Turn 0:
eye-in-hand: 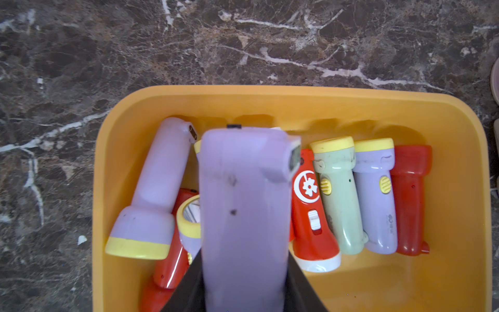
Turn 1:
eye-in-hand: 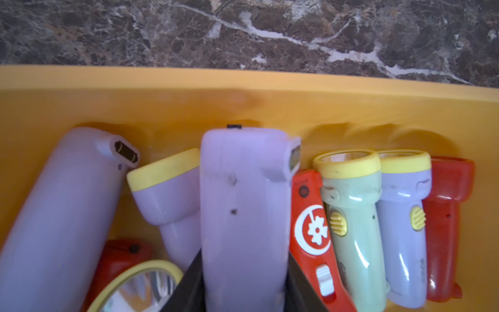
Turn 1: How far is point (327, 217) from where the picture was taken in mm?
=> 138
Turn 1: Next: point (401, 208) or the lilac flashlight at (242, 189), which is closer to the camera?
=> lilac flashlight at (242, 189)
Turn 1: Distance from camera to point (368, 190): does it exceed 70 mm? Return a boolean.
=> true
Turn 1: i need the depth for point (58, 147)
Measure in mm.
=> 93
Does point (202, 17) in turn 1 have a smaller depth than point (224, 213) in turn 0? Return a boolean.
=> false
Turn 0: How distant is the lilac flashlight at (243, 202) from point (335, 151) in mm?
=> 151
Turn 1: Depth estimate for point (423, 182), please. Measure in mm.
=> 127
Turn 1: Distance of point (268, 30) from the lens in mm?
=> 149
